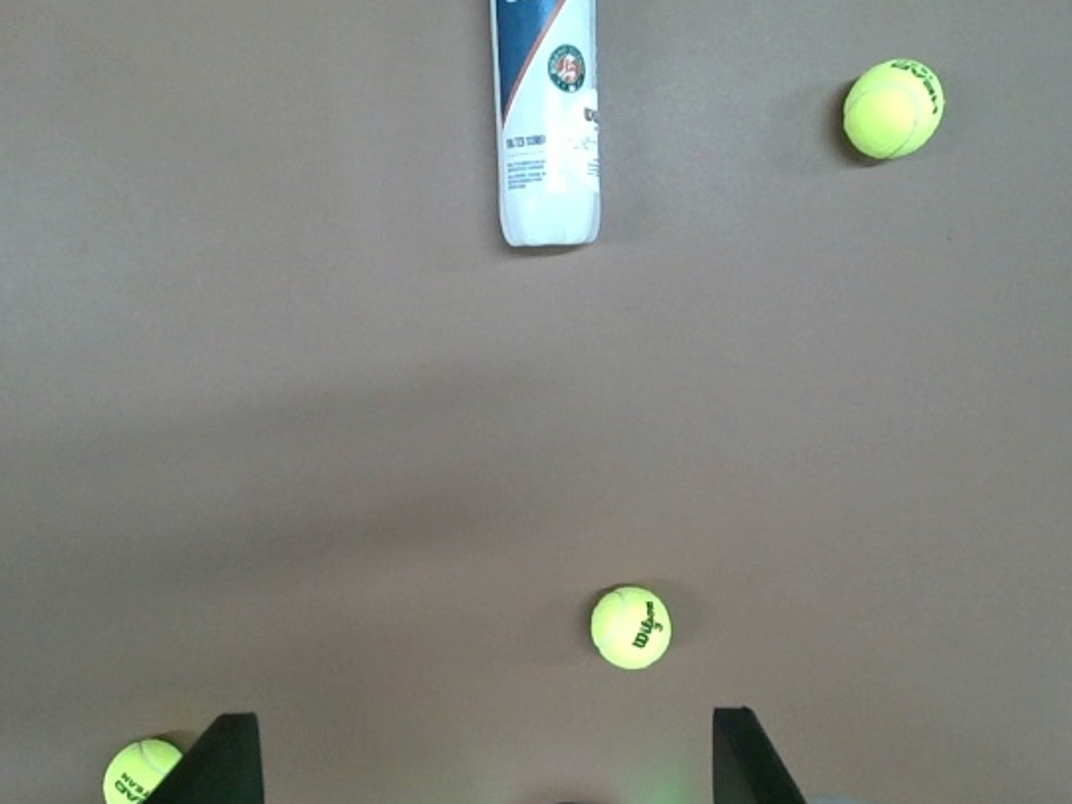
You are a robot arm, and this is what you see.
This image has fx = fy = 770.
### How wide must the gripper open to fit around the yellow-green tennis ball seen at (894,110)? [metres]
0.066 m.

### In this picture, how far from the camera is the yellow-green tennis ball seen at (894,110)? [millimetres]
535 mm.

